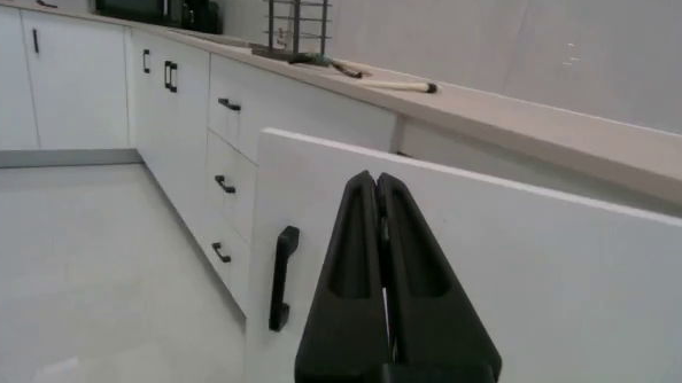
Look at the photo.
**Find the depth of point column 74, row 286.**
approximately 1.24 meters

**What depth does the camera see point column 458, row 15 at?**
approximately 1.20 meters

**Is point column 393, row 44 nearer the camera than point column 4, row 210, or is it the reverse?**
point column 393, row 44

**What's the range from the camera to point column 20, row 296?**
approximately 1.17 meters

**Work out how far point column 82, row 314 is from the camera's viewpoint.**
approximately 1.12 meters

